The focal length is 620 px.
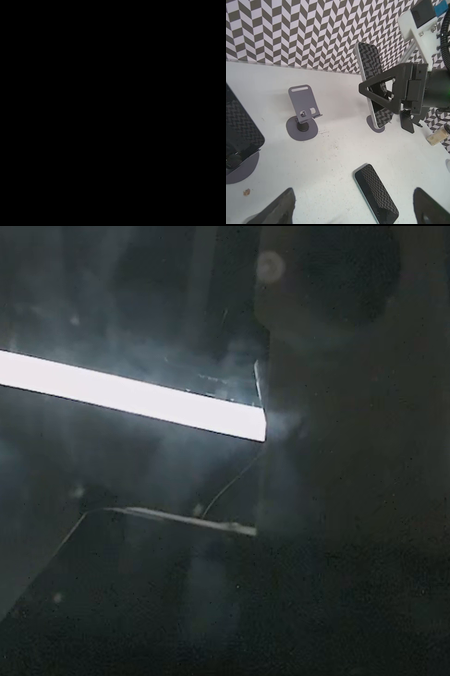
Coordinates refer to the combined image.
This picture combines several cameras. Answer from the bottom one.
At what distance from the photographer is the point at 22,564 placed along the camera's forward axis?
7.3cm

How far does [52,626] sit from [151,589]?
0.53 inches

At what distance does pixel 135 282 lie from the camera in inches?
2.50

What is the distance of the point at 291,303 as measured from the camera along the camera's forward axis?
0.200ft

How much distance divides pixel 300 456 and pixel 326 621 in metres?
0.02

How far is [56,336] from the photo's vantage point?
6.6 centimetres

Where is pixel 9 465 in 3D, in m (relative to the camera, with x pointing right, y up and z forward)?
(-0.025, -0.001, 0.071)

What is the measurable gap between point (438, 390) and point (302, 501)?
0.057 ft

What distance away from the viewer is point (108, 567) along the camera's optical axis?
0.236 ft

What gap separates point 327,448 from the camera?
0.06m

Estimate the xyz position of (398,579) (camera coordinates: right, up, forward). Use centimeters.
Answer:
(1.8, -1.2, 6.7)

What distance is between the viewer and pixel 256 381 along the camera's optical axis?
6.3 cm

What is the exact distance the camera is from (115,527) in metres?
0.07

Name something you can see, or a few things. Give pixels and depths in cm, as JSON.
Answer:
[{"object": "phone", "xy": [235, 543], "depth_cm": 6.9}]

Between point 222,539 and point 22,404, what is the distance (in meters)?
0.03
